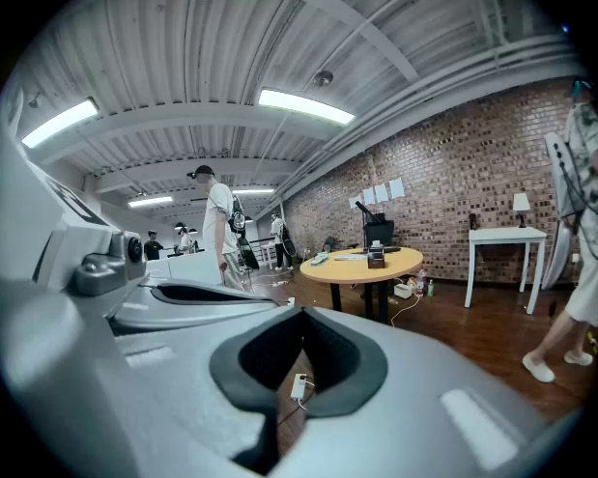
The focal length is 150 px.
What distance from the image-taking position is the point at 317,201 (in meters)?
3.881

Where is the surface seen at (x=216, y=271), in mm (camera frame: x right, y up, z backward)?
(-612, -248, -1005)

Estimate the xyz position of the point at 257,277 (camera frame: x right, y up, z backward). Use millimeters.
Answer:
(-1118, -1042, -3808)

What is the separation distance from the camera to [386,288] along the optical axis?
3.130 feet

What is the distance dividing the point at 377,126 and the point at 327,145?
3.264 feet

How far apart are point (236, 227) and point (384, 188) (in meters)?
2.377

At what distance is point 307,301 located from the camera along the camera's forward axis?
7.151 ft

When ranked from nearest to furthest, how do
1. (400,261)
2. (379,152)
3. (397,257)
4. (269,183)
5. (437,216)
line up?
(400,261)
(397,257)
(437,216)
(379,152)
(269,183)

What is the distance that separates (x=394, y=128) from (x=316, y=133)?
1.348 metres

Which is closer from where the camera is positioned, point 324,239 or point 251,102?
point 251,102

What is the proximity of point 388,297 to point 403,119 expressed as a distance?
8.964 feet

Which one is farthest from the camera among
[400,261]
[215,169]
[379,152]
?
[215,169]

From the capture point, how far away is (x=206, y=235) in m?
1.223

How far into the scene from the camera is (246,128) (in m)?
2.181

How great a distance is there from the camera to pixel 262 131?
92.36 inches

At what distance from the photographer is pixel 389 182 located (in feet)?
6.902

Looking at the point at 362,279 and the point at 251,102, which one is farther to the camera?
the point at 251,102

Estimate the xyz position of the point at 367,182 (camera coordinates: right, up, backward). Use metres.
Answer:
(1.295, 1.058, -2.488)

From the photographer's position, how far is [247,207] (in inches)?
210.24

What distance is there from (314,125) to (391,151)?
142.1 centimetres

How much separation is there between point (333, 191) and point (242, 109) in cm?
249.0

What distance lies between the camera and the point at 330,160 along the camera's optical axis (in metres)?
3.177

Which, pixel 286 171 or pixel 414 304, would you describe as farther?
pixel 286 171
